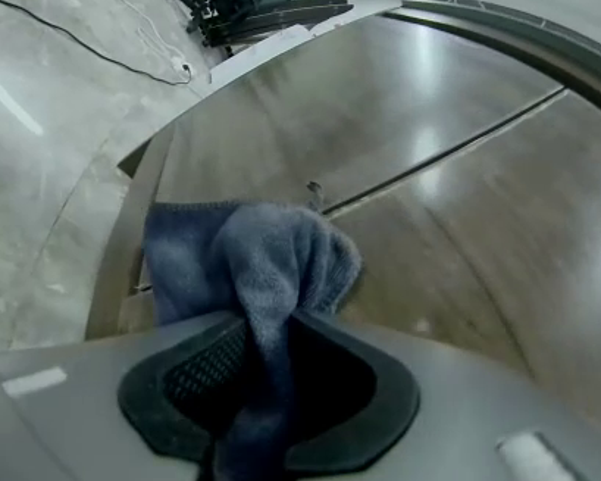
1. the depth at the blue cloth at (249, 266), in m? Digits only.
0.101
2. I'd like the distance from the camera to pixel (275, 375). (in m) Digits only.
0.099
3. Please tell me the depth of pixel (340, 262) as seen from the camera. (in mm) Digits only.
119
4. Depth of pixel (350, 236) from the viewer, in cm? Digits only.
12.8
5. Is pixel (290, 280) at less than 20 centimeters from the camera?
Yes
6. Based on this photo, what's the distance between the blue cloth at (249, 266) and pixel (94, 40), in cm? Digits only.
88.1
